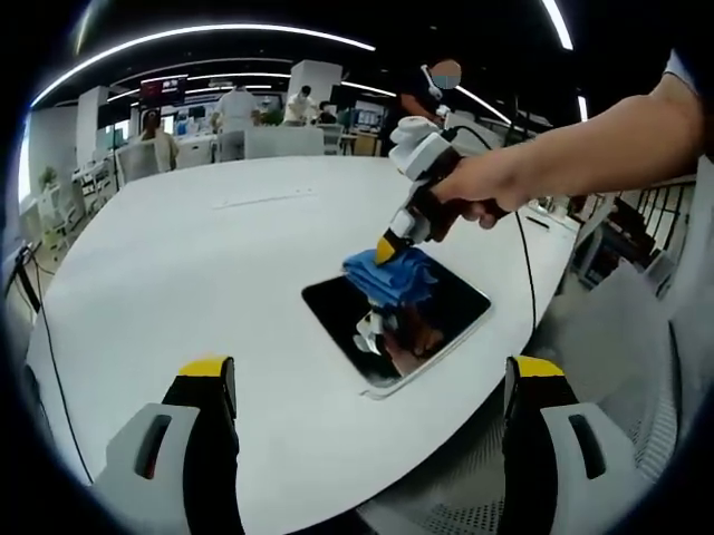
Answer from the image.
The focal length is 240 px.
Ranking the point at (x=374, y=159) and the white tabletop at (x=201, y=279) by depth, the farther comes out as the point at (x=374, y=159).
From the point at (x=270, y=426) to the white tabletop at (x=201, y=279) it is 24.0 centimetres.
The distance between the lens and the point at (x=250, y=410) is 16.3 centimetres.
The z-distance from the camera to the point at (x=270, y=426) is 15.6 centimetres.
The estimated distance from the point at (x=426, y=415) to the point at (x=540, y=281) is 41.8 centimetres.
Of the pair the point at (x=540, y=281) and the point at (x=426, y=415), the one farther out is the point at (x=540, y=281).
Along the camera's viewing axis, the point at (x=452, y=203) is 25.2 centimetres out.
